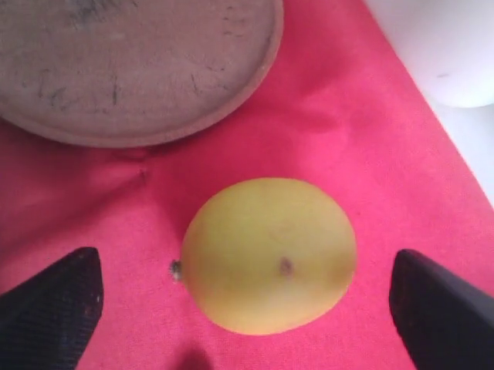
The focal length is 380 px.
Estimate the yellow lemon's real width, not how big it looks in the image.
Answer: ~2.3 in.
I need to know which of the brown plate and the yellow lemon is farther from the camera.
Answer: The brown plate.
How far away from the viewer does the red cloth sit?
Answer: ~7.2 in.
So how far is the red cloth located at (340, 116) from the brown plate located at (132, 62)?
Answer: ~3.9 in.
